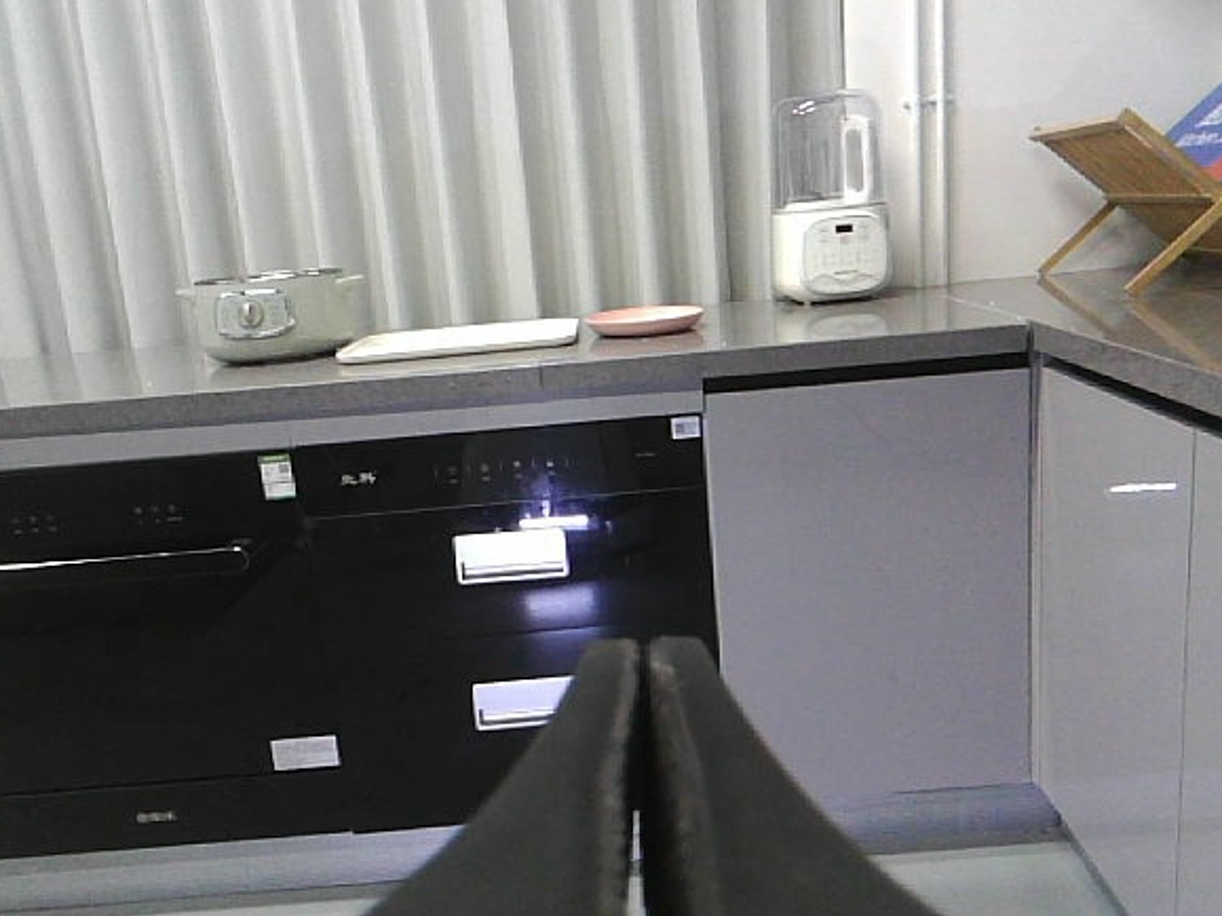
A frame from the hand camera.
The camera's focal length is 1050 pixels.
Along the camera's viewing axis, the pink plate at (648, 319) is 1.6 m out.
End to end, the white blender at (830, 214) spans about 0.4 m.
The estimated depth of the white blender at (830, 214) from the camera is 1.8 m.
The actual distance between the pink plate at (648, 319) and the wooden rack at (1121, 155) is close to 0.8 m.
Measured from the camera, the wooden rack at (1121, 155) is 1.7 m away.
